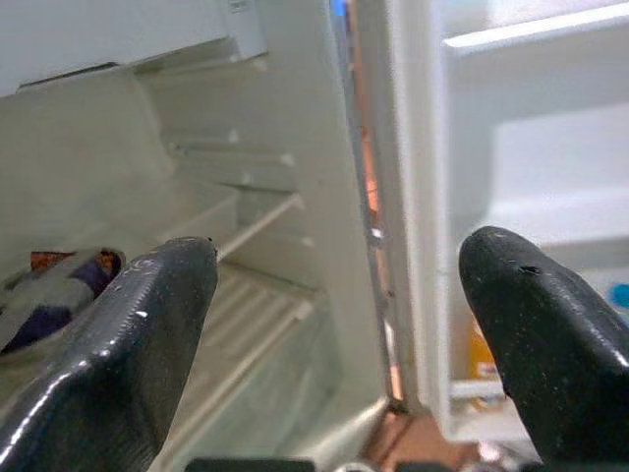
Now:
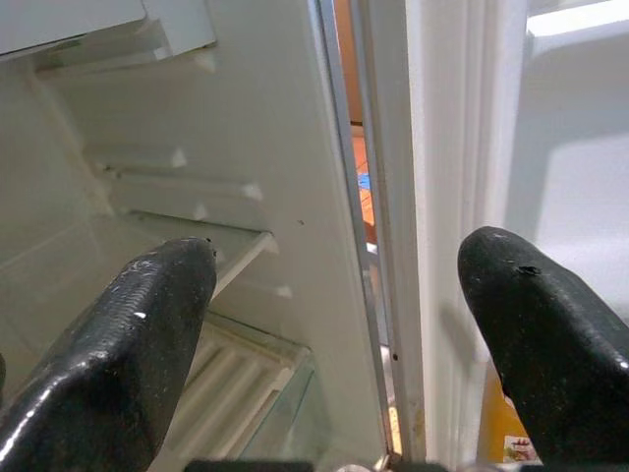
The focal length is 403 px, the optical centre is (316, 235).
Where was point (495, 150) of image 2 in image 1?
[435, 115]
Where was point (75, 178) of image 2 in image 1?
[152, 153]
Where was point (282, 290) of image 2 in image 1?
[306, 240]
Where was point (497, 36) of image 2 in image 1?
[430, 48]
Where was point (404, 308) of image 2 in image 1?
[395, 249]
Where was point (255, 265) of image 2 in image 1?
[285, 220]
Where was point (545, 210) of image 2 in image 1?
[495, 172]
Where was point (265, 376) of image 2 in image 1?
[289, 310]
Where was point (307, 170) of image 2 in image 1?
[326, 142]
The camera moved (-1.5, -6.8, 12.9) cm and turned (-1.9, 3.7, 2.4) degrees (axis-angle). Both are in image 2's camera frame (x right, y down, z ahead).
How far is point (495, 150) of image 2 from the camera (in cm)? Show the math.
Same point in image 1: (435, 115)
Lens distortion: small
Without the rotation = (435, 115) rotated by (1.9, -3.7, -2.4) degrees = (403, 98)
Disparity in x = 403 - 495 = -92 px
Pixels from centre = 403 - 316 = 87 px
Depth = (focal length * move right - pixels from centre * move ahead) / disparity = (403 * (-1.5) - 87 * 12.9) / (-92) = (-604.5 - 1122.3) / (-92) = -1726.8 / (-92) = 18.8 cm
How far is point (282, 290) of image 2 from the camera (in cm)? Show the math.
Same point in image 1: (306, 240)
Lens distortion: small
Without the rotation = (306, 240) rotated by (1.9, -3.7, -2.4) degrees = (280, 228)
Disparity in y = 228 - 290 = -62 px
Pixels from centre = 228 - 235 = -7 px
Depth = (focal length * move down - pixels from centre * move ahead) / disparity = (403 * (-6.8) - (-7) * 12.9) / (-62) = (-2740.4 - (-90.3)) / (-62) = -2650.1 / (-62) = 42.7 cm
